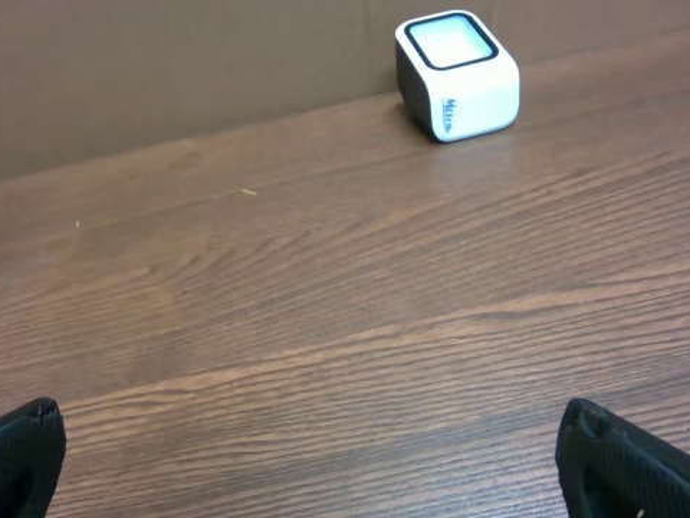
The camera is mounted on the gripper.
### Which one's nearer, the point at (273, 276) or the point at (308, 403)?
The point at (308, 403)

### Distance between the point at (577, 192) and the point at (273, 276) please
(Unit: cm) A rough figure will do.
24cm

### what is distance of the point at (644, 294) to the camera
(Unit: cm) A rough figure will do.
29cm

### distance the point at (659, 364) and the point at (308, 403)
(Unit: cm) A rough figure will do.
18cm

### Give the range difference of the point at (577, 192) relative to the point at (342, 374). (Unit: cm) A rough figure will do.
11cm

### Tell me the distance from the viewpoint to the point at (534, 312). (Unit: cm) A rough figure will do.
29cm

